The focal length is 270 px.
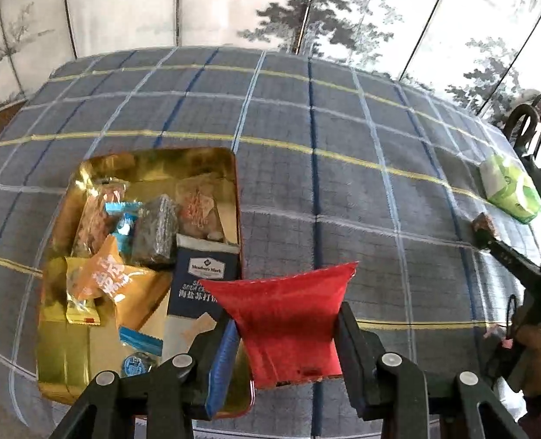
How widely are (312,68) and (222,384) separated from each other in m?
0.589

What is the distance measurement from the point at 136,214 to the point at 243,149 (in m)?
0.160

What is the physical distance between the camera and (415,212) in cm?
31.9

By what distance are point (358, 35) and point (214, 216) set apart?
1.029 m

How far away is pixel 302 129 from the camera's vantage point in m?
0.378

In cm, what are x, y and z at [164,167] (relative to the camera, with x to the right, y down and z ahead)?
(-11.5, -5.8, 27.2)

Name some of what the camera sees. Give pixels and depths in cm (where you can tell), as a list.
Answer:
- navy cracker box (201, 273)
- dark bar (156, 229): 21.7 cm
- plaid tablecloth (333, 120): 40.3 cm
- yellow packet (80, 307): 18.5 cm
- orange packet (108, 276): 18.3 cm

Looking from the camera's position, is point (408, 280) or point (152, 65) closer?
point (408, 280)

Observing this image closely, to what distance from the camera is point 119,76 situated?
1.415 ft

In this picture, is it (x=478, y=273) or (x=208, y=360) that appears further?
(x=478, y=273)

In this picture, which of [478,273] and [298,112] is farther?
[298,112]

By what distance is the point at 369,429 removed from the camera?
0.171m

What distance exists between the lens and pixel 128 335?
18.5cm

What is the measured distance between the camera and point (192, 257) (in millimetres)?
218

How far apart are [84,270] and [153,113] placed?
0.270m

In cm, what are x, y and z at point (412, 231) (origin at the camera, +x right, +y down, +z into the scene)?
(17.6, 1.2, 30.1)

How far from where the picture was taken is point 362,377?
66 mm

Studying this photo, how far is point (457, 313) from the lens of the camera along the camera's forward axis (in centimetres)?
24.5
